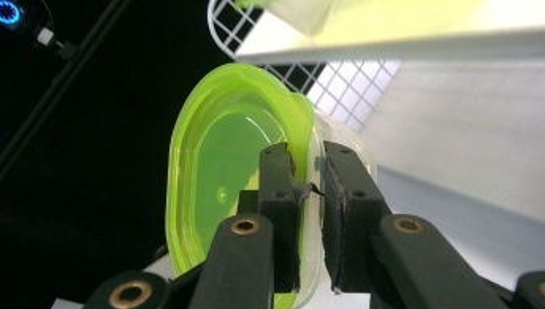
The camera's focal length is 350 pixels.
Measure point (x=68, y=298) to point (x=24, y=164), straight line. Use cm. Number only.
53.9
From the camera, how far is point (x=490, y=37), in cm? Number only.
11.7
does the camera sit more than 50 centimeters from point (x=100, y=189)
yes
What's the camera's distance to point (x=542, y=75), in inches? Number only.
11.6
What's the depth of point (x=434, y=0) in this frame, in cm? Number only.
14.5
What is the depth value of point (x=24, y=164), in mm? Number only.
1061
